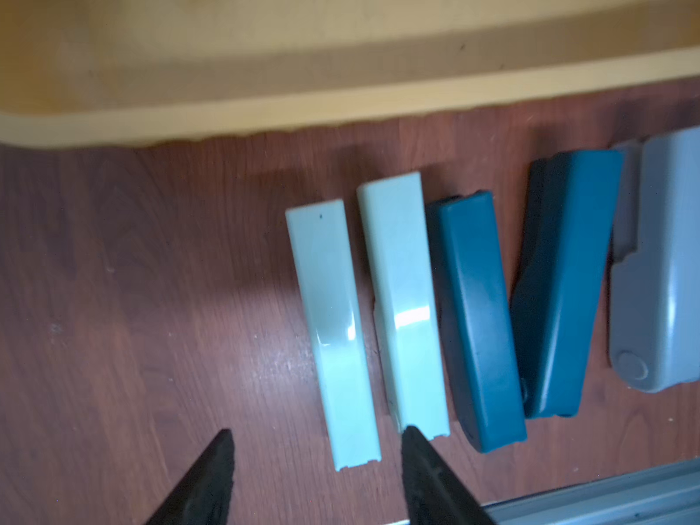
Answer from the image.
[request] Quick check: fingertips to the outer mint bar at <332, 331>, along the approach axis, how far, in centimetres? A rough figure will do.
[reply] Around 5 cm forward.
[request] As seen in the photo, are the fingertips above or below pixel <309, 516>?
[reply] The fingertips appear above pixel <309, 516> in the photo.
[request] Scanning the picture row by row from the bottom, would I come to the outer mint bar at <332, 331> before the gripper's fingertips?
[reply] No.
